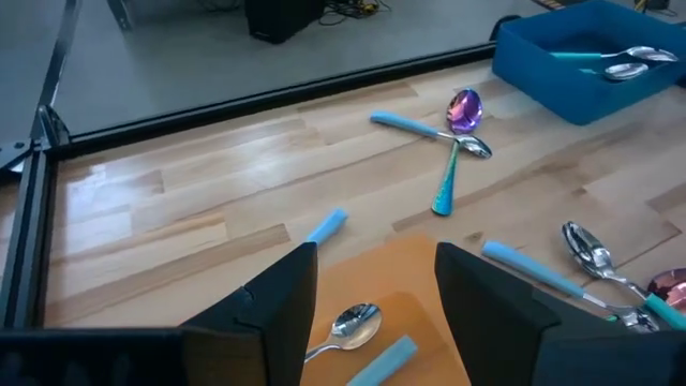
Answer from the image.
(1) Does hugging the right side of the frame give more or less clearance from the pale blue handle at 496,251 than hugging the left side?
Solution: less
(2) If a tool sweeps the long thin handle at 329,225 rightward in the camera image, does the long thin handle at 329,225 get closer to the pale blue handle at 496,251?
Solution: yes
